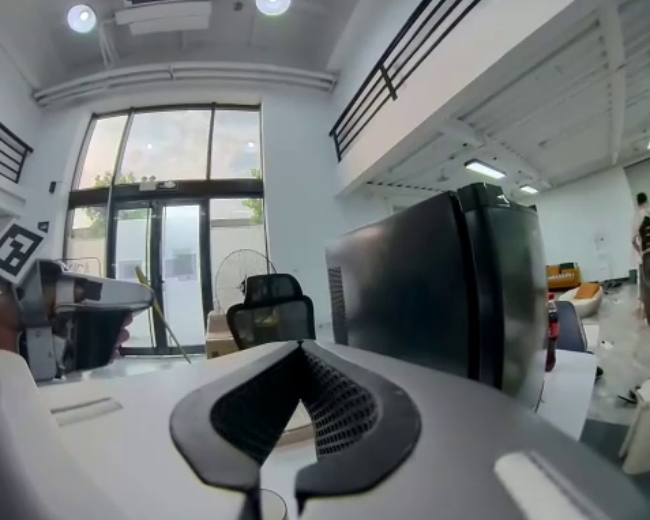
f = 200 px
What's the camera's distance to the spot at pixel <330, 267>? I need it in metres. A rough figure will do. Leave out the unit. Answer: 0.5
Camera-to-spot at pixel <349, 166> range? I need it in metres. A rough figure will do. Leave out the unit. Answer: 2.8
Nearer to camera: the spot at pixel <130, 350>, or the spot at pixel <248, 332>? Answer: spot at pixel <248, 332>
Camera-to-spot at pixel <157, 270> range? I need it in metres. A rough figure will do. Leave out the unit. Answer: 2.5
camera to the spot at pixel <233, 228> distance pls
I need it in metres. A rough figure will do. Leave out the unit. Answer: 3.0
